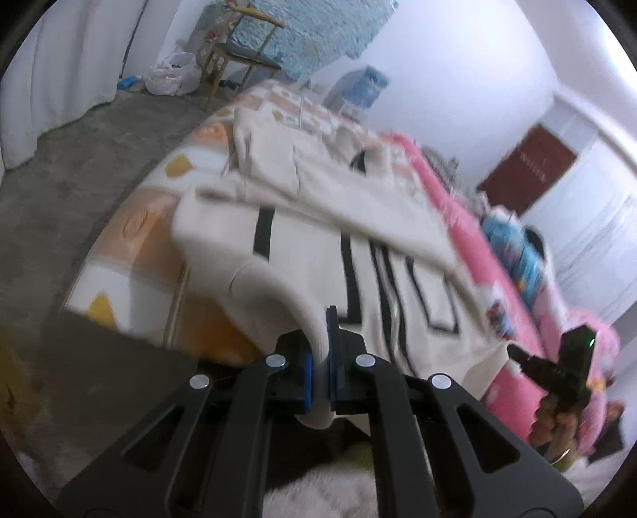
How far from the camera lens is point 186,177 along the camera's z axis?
9.01 inches

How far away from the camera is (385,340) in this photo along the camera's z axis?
25.3 cm

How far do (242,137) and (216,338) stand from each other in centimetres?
25.2

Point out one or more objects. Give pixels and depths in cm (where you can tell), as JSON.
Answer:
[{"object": "water bottle", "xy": [362, 86]}, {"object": "orange-and-white patterned sheet", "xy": [131, 247], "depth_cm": 15.6}, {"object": "white bag", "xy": [173, 74], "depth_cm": 103.2}, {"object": "wooden chair", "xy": [243, 52], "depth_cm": 112.4}, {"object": "cream sweater", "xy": [358, 255], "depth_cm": 30.5}]

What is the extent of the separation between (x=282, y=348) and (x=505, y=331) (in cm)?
56.0

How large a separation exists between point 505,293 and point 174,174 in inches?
30.33

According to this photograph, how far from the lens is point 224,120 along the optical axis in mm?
336

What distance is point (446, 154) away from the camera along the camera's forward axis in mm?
2428

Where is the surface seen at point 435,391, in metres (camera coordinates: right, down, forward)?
(0.036, 0.043, 0.061)

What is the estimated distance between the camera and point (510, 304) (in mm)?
524

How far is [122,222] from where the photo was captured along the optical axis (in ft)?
0.54

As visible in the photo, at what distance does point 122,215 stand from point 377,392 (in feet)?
0.79

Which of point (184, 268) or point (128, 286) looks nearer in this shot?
point (128, 286)

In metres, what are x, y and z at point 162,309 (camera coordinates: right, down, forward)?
(-0.116, 0.041, 0.150)

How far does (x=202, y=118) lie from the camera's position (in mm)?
1161

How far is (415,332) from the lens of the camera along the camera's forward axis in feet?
0.94

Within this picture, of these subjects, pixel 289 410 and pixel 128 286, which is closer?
pixel 289 410

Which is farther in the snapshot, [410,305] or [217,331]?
[410,305]
